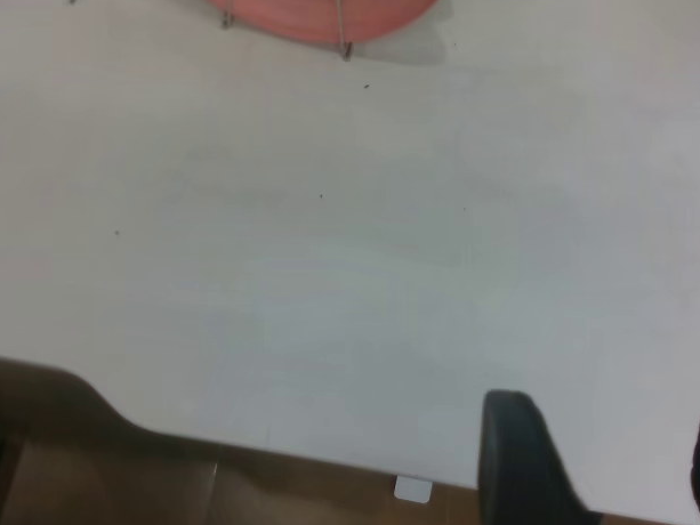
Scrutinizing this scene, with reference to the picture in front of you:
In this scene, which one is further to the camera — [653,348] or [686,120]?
[686,120]

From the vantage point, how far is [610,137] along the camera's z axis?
47.4 centimetres

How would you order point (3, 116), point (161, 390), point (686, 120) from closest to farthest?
1. point (161, 390)
2. point (3, 116)
3. point (686, 120)

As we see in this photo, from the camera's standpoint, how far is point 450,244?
17.30 inches

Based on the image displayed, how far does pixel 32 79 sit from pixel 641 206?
40.2 centimetres

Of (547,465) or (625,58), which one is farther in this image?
(625,58)

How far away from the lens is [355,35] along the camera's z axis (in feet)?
1.540

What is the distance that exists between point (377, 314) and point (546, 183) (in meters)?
0.145

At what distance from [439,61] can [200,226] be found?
0.655 ft

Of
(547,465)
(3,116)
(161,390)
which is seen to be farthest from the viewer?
(3,116)

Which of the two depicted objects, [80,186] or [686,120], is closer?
[80,186]

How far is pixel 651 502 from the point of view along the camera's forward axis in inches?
15.78

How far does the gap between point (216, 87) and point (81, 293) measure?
160 mm

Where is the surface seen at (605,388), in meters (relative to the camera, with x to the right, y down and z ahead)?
(0.152, 0.075, 0.419)

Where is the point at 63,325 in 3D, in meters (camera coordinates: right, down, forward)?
(-0.166, 0.037, 0.403)

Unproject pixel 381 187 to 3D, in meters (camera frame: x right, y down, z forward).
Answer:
(0.021, -0.048, 0.448)

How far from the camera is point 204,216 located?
0.431 metres

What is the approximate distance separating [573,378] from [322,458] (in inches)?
6.19

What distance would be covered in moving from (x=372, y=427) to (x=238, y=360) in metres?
0.087

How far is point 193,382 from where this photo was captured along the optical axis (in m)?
0.399

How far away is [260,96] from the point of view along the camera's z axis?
0.460 metres

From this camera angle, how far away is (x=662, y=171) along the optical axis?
18.46 inches

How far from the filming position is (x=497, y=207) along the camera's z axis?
17.74 inches
